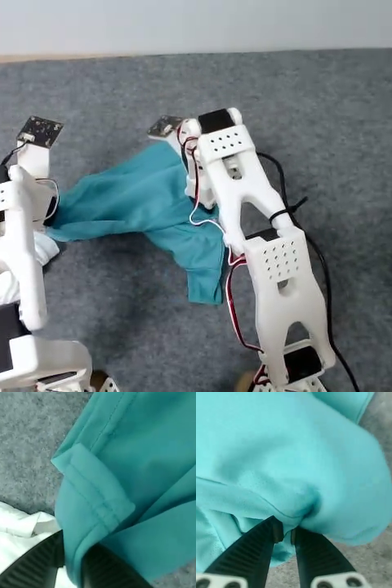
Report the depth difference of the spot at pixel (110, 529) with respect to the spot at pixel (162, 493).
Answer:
Approximately -2.6 cm.
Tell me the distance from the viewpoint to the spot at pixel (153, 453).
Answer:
Approximately 14.3 cm.
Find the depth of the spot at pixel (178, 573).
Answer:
Approximately 17.4 cm.
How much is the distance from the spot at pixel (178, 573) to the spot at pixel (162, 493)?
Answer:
Approximately 6.8 cm.
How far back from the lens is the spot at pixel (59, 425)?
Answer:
Approximately 15.7 cm.
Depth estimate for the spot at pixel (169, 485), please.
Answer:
Approximately 14.4 cm.
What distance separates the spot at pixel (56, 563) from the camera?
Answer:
Approximately 11.3 cm.
